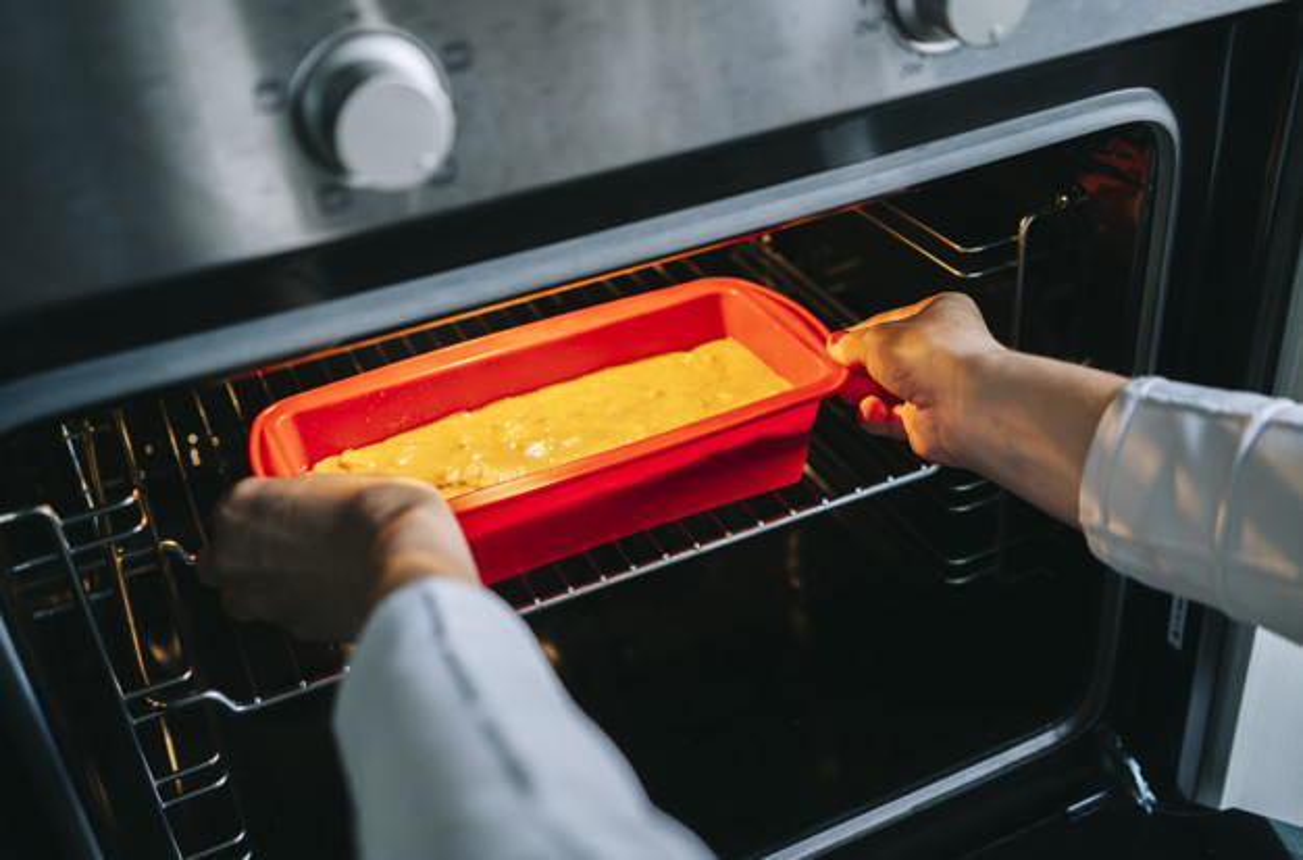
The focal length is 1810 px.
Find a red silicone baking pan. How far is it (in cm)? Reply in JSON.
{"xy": [596, 477], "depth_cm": 73.5}
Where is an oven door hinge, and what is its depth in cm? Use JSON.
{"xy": [1127, 771], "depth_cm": 84.1}
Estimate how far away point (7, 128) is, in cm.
52.1
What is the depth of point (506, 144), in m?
0.570
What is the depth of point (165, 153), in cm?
53.7
